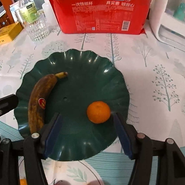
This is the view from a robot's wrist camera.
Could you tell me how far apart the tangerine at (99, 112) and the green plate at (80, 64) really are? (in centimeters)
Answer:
13cm
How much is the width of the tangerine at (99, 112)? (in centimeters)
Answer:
4cm
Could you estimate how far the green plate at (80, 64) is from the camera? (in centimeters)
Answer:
25cm
